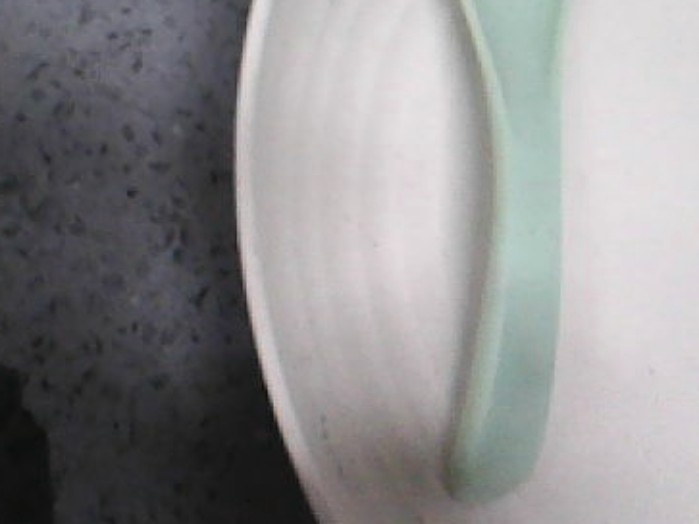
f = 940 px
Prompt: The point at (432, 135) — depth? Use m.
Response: 0.193 m

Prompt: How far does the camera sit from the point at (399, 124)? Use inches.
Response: 7.5 in

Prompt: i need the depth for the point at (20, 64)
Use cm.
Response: 17.0 cm

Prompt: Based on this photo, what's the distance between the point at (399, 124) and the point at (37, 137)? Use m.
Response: 0.068 m

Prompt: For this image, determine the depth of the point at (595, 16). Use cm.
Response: 21.5 cm

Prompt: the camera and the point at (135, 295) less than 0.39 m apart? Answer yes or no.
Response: yes

